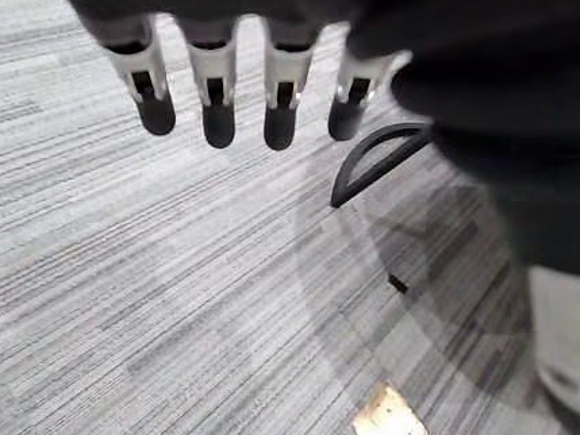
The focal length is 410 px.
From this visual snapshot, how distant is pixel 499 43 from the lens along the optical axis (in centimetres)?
6.3

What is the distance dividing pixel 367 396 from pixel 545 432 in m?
0.417

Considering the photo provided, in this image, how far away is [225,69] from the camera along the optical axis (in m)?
0.137

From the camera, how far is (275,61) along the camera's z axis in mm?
140

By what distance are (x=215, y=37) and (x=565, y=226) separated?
9.5 centimetres

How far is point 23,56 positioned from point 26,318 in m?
0.379

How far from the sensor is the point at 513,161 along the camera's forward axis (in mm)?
73

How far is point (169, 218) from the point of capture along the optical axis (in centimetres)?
59.9

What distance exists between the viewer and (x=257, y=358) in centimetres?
58.0

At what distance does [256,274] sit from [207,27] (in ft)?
1.805

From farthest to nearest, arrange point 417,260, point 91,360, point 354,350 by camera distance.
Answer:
point 417,260 → point 354,350 → point 91,360

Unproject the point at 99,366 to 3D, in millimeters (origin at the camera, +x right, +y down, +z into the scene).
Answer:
(-232, 182, 476)

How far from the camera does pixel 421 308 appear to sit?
2.530ft

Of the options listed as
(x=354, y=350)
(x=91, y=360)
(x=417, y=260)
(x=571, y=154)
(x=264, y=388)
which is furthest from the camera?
(x=417, y=260)

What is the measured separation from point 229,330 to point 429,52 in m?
0.552

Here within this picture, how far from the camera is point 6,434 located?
0.407 metres

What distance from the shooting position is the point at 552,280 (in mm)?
81

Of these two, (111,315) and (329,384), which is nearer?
(111,315)

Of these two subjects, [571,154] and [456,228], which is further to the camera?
[456,228]

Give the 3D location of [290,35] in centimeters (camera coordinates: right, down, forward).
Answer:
(0.0, -5.2, 12.1)

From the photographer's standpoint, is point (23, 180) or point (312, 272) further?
point (312, 272)

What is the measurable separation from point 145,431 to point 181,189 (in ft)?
1.114

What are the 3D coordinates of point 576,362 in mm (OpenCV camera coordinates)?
(60, 31, 89)
